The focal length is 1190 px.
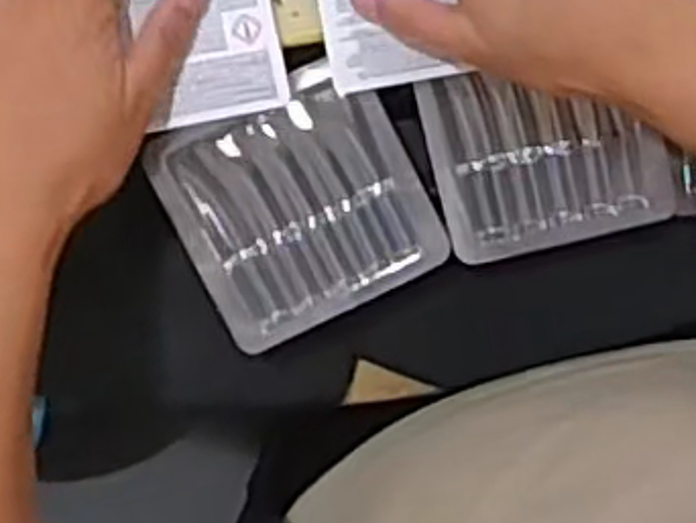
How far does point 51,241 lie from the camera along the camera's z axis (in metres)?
0.472

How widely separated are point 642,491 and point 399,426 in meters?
0.200

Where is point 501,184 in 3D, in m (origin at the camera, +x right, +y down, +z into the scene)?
(0.070, -0.035, 0.537)

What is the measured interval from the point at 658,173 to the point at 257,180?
0.590 ft

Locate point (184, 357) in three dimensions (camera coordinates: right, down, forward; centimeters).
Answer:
(-7.5, 4.4, 57.9)

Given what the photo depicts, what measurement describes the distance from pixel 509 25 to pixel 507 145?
8.4 cm

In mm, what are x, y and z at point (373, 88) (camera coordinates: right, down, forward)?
(11, -75, 517)

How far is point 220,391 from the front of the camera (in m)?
0.584

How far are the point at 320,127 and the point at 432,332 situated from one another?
0.115 m

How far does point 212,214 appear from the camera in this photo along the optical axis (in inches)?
21.27

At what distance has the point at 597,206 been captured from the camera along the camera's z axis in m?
0.535

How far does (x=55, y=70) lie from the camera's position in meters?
0.487

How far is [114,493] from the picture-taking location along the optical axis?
111.6 centimetres

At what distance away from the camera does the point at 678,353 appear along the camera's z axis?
21.20 inches

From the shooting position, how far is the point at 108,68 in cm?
49.2

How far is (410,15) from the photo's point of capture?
1.610ft

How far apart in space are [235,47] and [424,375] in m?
0.183
